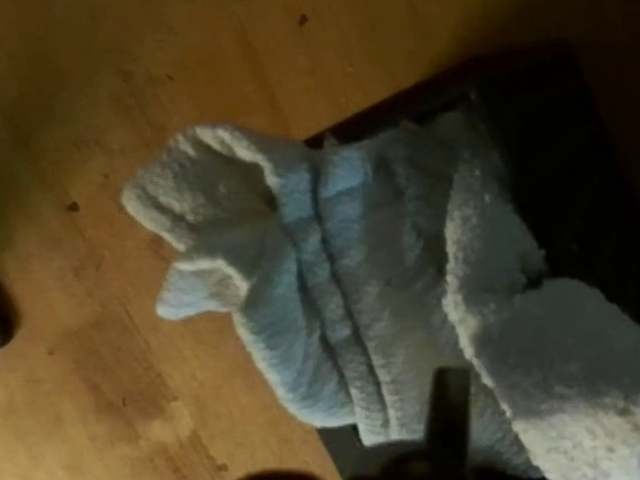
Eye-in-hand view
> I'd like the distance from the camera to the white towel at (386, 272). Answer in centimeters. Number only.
19.2
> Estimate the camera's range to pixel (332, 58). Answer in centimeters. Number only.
33.3
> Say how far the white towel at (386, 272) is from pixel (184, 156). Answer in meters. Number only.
0.050
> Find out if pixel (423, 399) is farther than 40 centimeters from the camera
No.
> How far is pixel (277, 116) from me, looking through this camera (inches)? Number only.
13.7
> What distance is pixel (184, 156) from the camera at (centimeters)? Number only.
18.9
